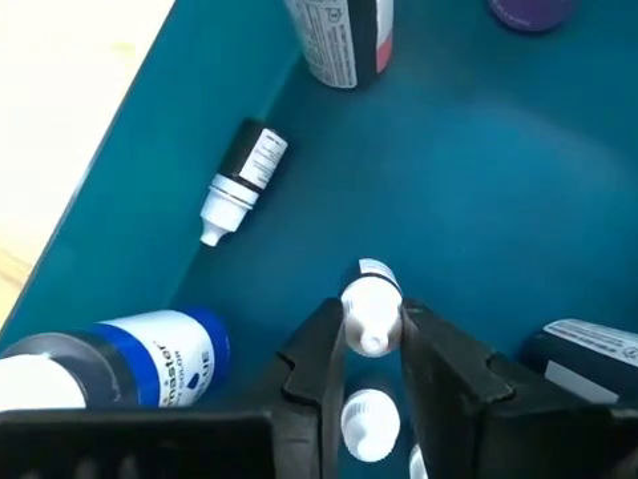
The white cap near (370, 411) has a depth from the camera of 0.13 metres.
